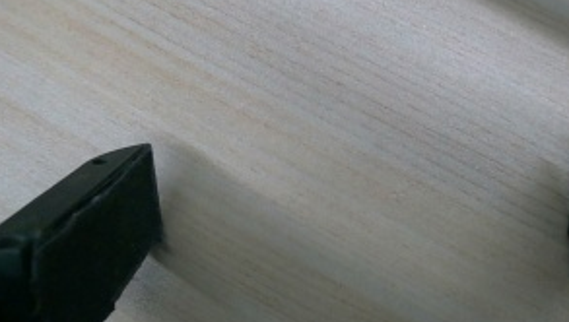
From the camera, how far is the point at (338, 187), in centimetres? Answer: 9.8
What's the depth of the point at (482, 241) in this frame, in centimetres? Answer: 9.4
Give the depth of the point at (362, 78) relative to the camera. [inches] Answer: 3.9
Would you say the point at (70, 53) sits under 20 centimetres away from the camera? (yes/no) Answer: yes
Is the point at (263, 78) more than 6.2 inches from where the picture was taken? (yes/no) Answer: no
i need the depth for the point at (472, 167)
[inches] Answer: 3.7
